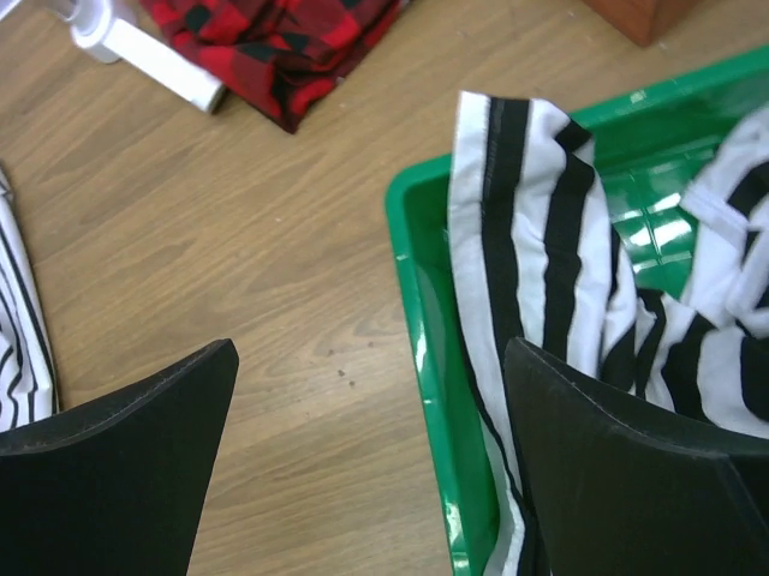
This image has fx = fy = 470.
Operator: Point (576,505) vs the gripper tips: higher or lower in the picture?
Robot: Lower.
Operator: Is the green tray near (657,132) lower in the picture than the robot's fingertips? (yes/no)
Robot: No.
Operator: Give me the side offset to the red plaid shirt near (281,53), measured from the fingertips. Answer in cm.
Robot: Left by 6.5 cm.
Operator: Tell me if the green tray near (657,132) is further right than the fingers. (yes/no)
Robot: Yes.
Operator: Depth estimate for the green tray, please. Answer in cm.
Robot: About 24.1 cm.
